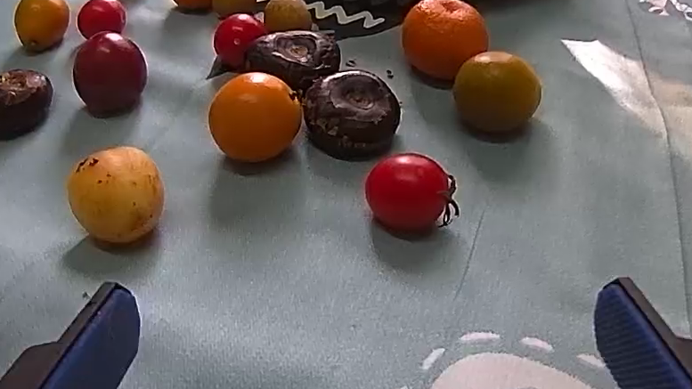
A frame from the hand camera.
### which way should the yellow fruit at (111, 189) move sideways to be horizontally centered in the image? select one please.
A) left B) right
B

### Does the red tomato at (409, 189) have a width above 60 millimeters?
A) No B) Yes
A

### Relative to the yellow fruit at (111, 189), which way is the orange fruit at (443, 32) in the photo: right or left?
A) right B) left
A

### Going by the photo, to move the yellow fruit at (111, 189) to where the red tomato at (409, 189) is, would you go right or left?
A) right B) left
A

